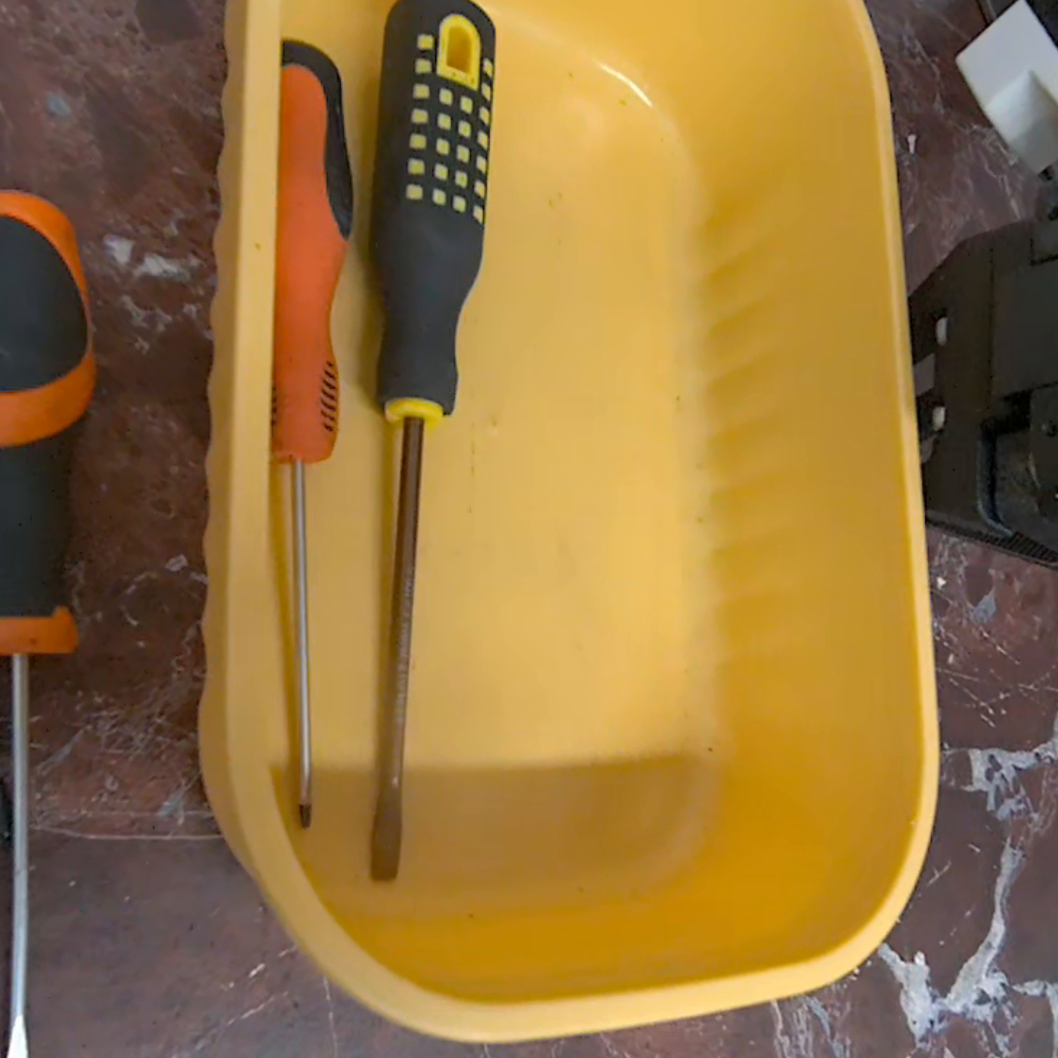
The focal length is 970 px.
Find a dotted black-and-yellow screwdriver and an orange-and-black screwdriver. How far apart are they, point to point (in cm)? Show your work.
Dotted black-and-yellow screwdriver: pixel (429, 181), depth ≈ 21.6 cm
Orange-and-black screwdriver: pixel (314, 101), depth ≈ 20.5 cm
Difference in the image plane ≈ 2.6 cm
Depth difference = 21.6 − 20.5 = 1.1 cm
Distance = √(difference in the image plane² + depth difference²) = √(2.6² + 1.1²) = 2.8 cm
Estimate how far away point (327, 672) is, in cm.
21.4
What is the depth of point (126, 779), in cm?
19.4
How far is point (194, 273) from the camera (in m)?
0.216
